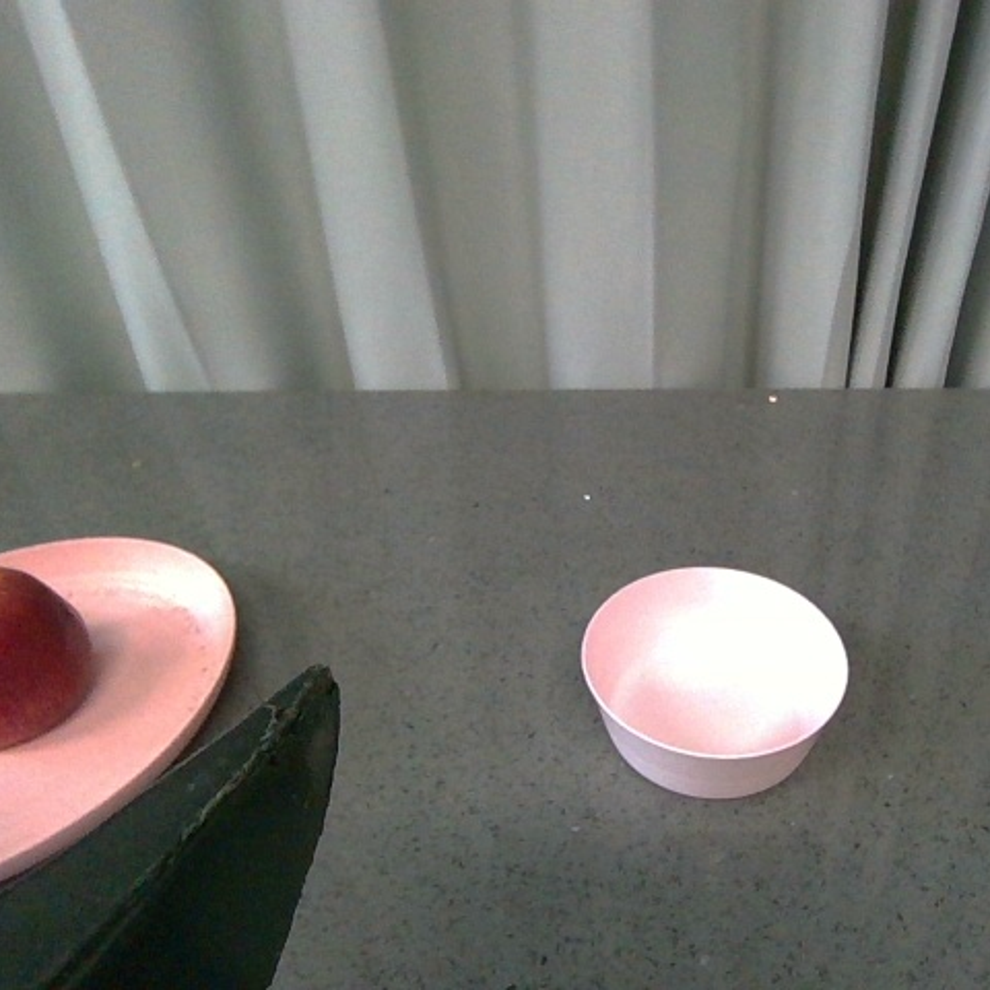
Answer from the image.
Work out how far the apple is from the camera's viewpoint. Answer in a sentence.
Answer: The distance between the lens and the apple is 14.7 inches.
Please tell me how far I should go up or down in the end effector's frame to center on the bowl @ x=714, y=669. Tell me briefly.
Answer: Go 8.7 inches down.
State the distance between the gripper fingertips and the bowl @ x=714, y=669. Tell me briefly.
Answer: Distance from the fingertips to the bowl: 13.5 inches.
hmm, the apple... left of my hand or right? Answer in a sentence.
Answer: Relative to the end effector, the apple falls on the left.
